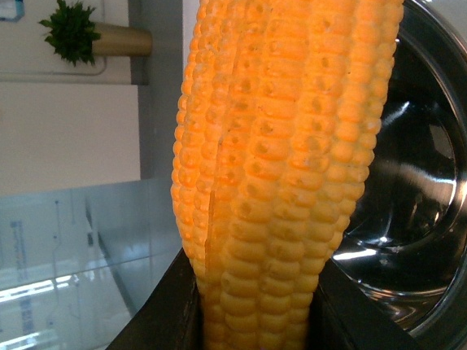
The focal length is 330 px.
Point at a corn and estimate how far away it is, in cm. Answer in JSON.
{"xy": [289, 67], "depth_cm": 6.2}
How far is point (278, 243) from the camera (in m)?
0.065
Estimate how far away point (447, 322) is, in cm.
13.0
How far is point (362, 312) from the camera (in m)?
0.062
